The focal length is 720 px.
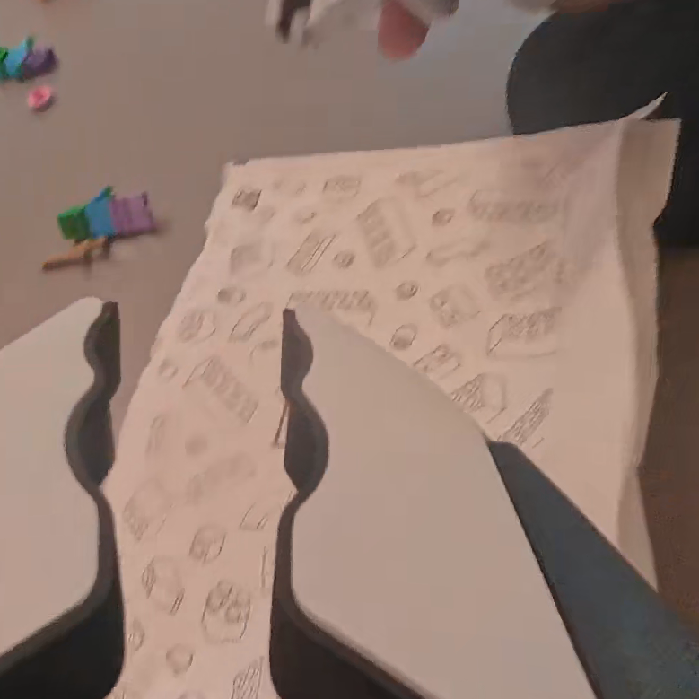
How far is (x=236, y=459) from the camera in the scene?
0.736ft

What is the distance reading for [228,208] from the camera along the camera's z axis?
290 millimetres

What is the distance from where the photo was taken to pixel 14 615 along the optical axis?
0.209 feet

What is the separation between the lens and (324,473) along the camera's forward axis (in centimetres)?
8.8

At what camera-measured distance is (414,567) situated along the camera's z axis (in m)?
0.08
